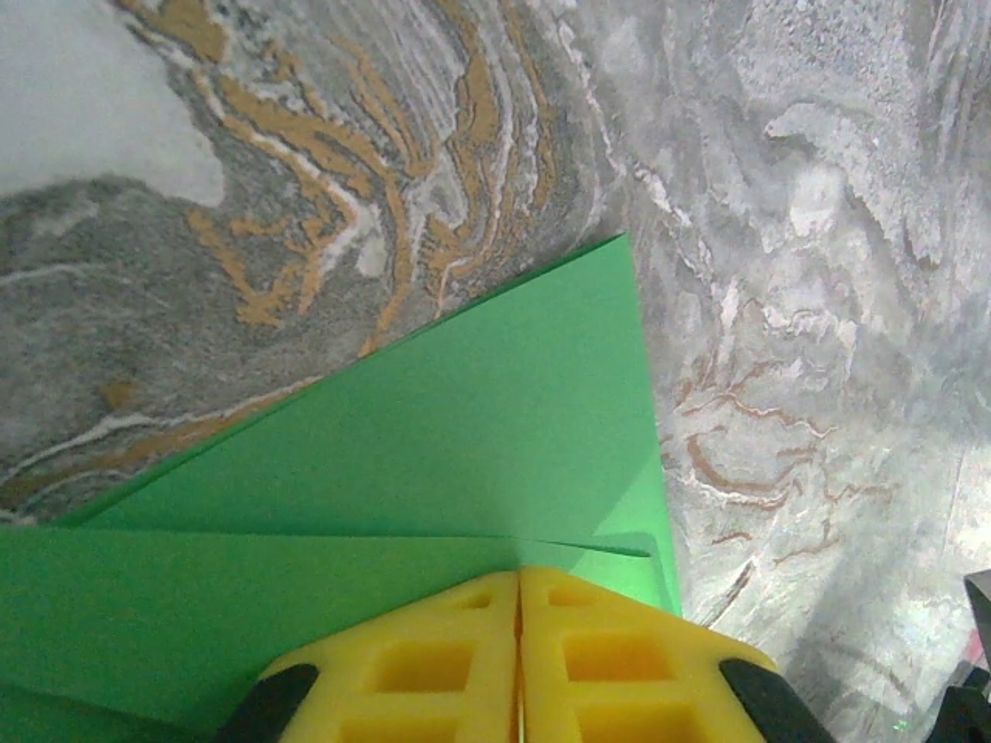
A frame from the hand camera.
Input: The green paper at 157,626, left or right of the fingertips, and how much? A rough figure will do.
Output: left: 3 centimeters
